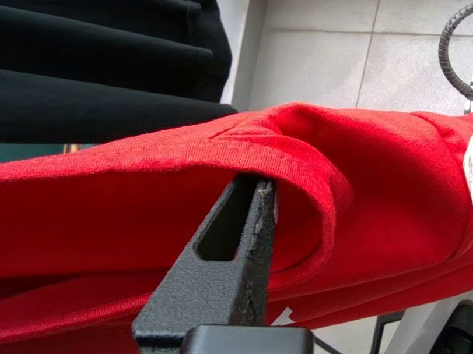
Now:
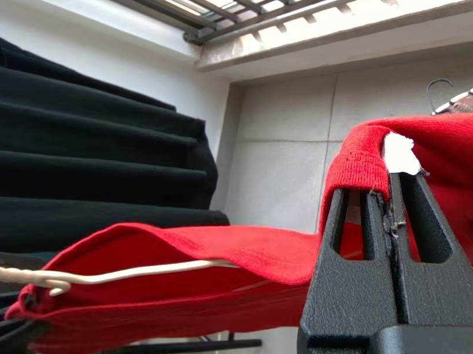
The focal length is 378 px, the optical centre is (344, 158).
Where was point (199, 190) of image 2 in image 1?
[202, 75]
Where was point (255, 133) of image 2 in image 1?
[286, 21]
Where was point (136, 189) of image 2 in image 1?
[115, 65]
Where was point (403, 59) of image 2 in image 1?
out of view
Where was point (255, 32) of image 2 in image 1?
out of view
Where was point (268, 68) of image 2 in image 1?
out of view
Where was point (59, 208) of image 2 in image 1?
out of view
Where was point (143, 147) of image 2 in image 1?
[126, 7]
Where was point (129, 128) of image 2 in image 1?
out of view
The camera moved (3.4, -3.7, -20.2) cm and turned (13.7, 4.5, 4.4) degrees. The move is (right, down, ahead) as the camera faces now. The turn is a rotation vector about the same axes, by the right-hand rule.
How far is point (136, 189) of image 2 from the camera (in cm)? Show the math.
Same point in image 1: (115, 65)
Lens distortion: small
Without the rotation = (115, 65) rotated by (-13.7, -4.5, -4.4) degrees = (75, 174)
Shift in x = 75 - 136 = -61 px
Pixels from centre = 75 - 344 = -269 px
Depth = (focal length · move right - pixels from centre · move ahead) / shift = (378 · 3.4 - (-269) · (-20.2)) / (-61) = (1285.2 - 5433.8) / (-61) = -4148.6 / (-61) = 68.0 cm
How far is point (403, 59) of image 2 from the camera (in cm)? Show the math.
Same point in image 1: out of view, so can't triangulate
Depth by eye ≈ 115.3 cm
